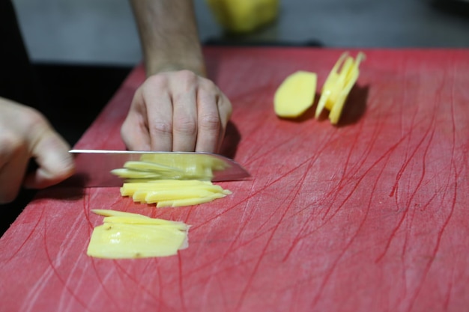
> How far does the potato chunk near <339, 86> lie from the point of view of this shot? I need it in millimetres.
Roughly 704 mm
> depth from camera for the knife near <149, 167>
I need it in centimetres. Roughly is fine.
Roughly 63 cm
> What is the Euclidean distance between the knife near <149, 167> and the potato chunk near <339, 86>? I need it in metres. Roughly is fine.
Roughly 0.20 m
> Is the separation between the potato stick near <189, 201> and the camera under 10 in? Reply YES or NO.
NO
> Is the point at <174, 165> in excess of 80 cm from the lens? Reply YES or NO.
NO
